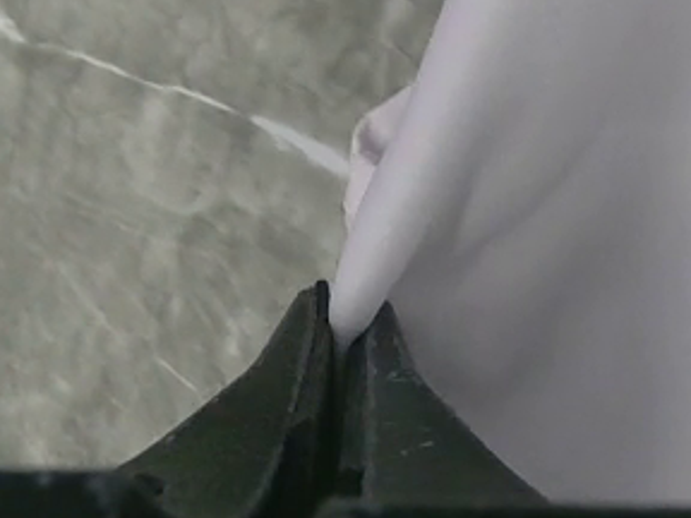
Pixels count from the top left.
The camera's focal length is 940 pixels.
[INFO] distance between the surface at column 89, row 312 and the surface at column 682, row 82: 16.2 cm
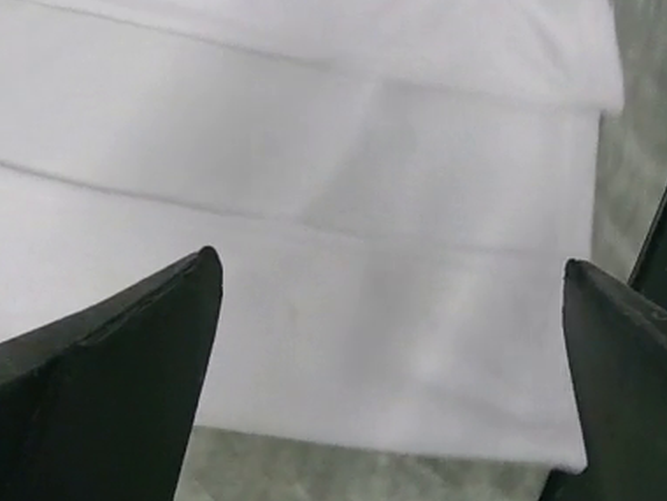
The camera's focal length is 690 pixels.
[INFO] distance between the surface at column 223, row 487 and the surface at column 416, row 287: 12.4 cm
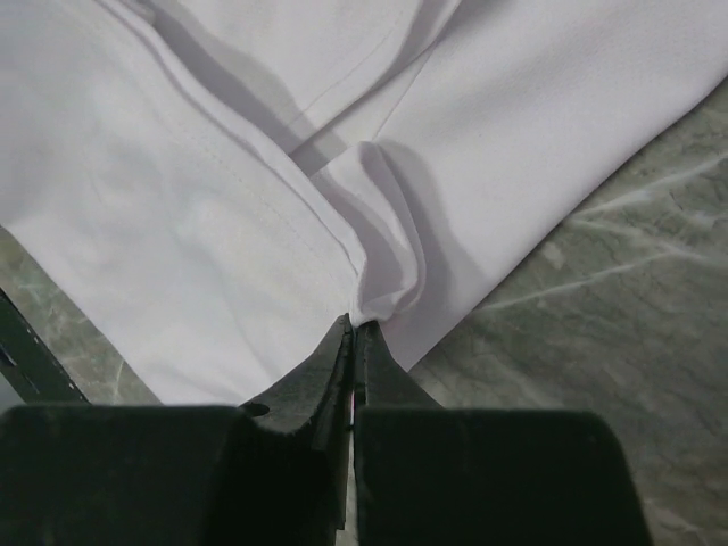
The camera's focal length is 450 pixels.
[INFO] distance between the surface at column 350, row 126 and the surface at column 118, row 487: 14.4 cm
